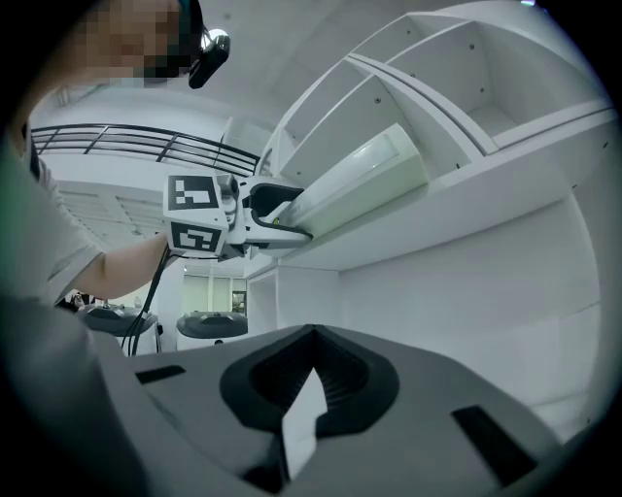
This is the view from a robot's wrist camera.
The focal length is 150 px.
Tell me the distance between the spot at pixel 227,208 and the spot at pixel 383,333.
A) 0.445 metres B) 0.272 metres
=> A
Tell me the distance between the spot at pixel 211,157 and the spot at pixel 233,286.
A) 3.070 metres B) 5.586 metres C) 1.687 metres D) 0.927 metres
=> B
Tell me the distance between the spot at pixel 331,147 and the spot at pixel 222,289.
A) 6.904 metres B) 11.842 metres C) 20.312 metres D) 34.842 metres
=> A
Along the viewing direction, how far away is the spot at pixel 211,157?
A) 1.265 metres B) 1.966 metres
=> B
